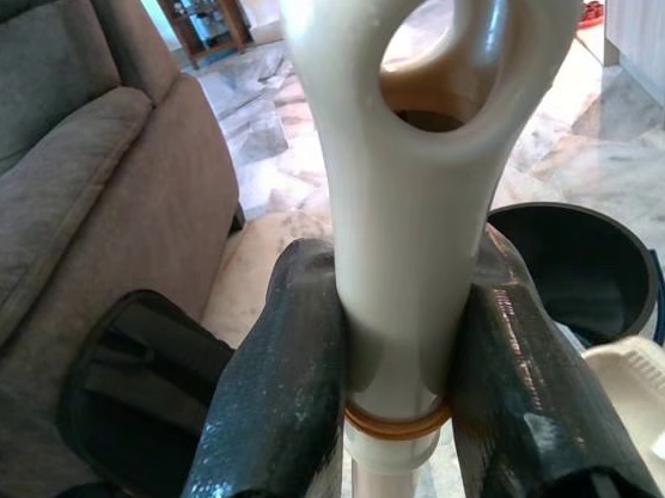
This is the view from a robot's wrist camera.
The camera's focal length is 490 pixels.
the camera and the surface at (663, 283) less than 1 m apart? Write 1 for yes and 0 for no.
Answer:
1
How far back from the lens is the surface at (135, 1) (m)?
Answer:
Approx. 1.062 m
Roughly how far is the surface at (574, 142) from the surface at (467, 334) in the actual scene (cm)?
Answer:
Approx. 131.2 cm
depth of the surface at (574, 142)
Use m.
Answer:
Approx. 1.203 m
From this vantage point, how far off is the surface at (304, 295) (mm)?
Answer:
Approx. 69 mm
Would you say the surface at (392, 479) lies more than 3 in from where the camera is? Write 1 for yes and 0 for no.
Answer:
1
